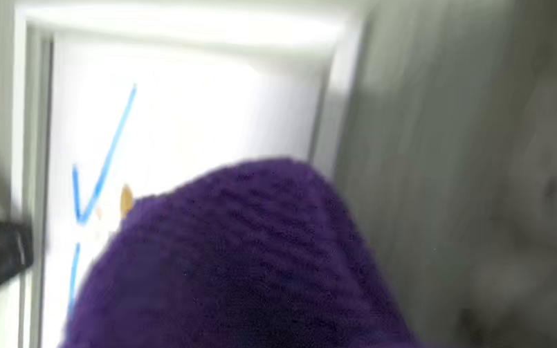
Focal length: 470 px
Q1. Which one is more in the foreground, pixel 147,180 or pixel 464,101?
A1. pixel 464,101

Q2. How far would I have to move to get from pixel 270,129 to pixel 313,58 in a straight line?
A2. roughly 1.5cm

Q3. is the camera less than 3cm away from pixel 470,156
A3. no

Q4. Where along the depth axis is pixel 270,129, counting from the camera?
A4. roughly 9.1cm

